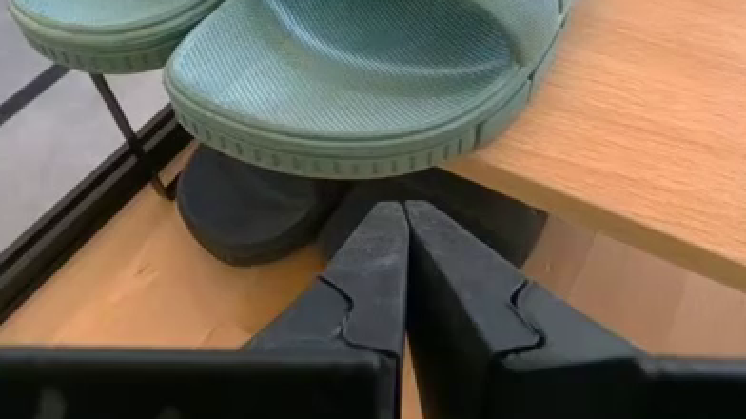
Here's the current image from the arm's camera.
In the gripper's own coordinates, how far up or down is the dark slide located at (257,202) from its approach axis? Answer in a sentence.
Go 3.8 in down.
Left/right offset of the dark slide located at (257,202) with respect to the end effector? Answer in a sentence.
It comes to 2.3 in left.
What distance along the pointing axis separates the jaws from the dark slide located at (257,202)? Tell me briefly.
Close to 7.7 in.
